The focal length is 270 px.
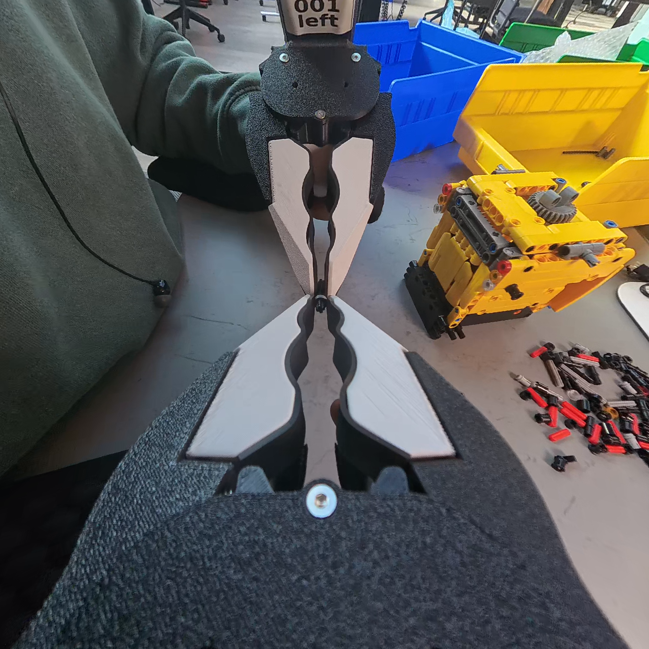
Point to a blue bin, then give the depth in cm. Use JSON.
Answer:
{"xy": [421, 88], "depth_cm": 32.0}

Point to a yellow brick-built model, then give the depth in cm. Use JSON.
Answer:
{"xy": [520, 253], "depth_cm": 16.3}

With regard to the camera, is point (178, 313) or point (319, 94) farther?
point (178, 313)

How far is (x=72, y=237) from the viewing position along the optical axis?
170 mm

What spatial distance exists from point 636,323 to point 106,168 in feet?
1.577

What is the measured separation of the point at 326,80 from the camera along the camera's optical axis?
0.537 feet

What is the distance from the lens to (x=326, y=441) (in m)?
0.186

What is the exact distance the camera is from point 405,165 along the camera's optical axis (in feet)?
1.314

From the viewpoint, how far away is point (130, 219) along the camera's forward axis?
0.214 meters

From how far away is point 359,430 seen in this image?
0.226 ft

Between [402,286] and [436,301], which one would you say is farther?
[402,286]

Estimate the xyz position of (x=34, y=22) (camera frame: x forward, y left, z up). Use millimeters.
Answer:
(163, 174, 181)

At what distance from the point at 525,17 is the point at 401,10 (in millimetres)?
1082

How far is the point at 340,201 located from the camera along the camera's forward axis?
6.34 inches

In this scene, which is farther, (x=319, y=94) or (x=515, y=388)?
(x=515, y=388)

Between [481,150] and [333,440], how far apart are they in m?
0.395

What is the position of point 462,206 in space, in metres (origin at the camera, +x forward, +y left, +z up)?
(0.191, -0.097, 0.083)

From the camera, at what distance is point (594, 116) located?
0.417 m

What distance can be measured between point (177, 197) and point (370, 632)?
401mm
